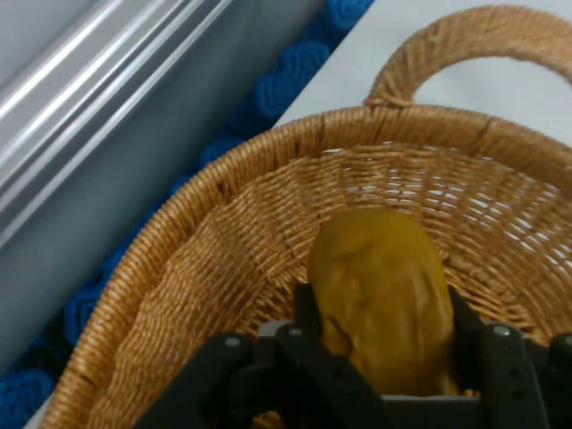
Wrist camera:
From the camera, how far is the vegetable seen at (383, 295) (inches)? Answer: 6.1 inches.
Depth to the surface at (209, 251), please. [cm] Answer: 25.7 centimeters.
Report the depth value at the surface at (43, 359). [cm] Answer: 52.8 centimeters.
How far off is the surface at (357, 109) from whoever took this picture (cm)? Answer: 25.1 centimeters.
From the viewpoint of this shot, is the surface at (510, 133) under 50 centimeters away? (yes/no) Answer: Yes.
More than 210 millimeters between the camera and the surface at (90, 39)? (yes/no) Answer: Yes.
